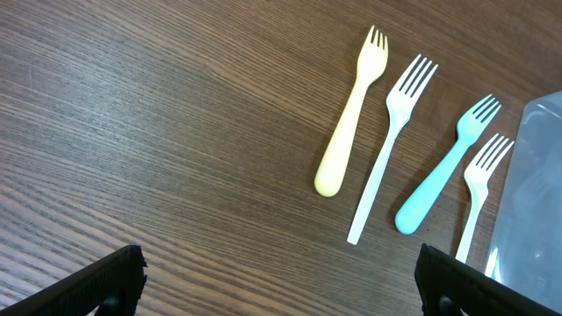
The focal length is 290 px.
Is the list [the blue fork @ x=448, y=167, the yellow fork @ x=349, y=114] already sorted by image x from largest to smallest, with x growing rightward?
Yes
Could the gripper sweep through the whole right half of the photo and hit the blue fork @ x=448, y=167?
Yes
